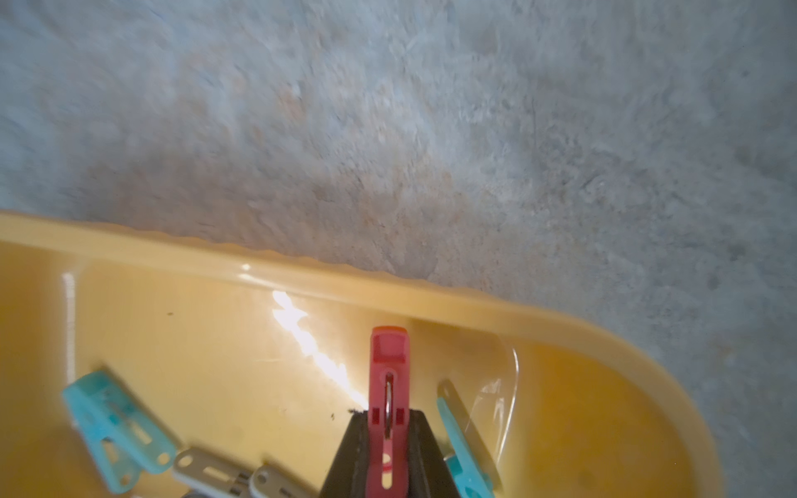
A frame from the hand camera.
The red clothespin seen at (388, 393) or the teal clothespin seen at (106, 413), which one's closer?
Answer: the red clothespin
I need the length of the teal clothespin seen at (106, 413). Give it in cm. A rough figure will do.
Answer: about 5 centimetres
